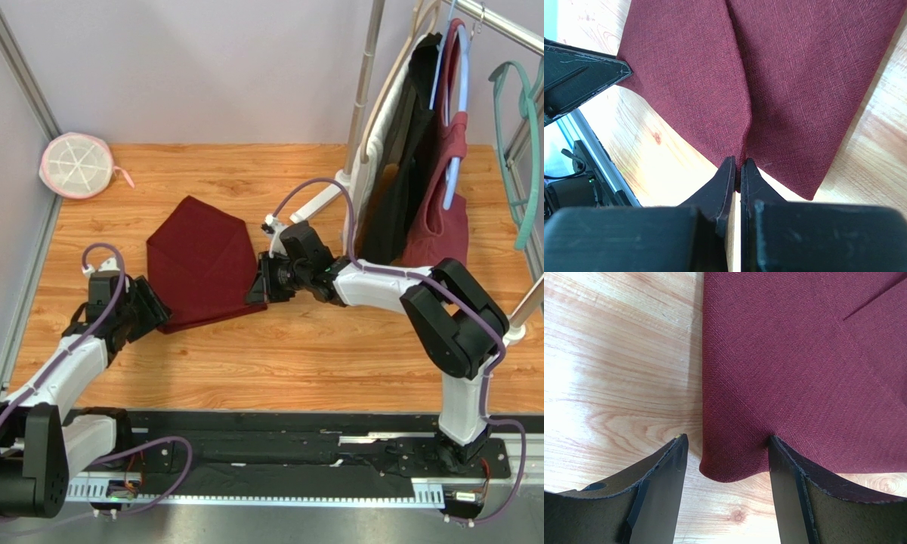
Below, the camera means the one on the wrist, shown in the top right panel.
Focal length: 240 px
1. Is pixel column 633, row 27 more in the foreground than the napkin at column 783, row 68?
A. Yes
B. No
B
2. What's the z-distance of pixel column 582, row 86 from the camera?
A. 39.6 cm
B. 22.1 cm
B
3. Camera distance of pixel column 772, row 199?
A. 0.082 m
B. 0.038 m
A
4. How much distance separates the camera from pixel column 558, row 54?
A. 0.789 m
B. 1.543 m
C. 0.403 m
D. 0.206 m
D
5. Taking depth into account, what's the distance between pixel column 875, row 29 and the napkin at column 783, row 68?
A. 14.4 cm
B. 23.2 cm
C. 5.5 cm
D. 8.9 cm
C
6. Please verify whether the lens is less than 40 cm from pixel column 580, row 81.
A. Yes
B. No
A
